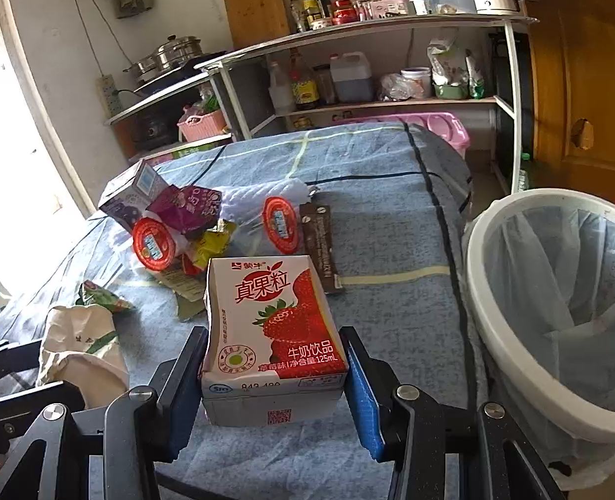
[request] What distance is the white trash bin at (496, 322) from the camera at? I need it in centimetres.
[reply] 15 centimetres
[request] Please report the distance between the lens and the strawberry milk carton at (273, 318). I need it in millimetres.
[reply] 115 millimetres
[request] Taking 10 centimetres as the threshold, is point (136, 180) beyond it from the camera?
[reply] yes
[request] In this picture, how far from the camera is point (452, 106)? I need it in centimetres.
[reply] 112 centimetres
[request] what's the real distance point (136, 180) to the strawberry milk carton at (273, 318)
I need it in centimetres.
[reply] 18 centimetres
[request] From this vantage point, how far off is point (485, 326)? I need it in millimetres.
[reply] 153 millimetres
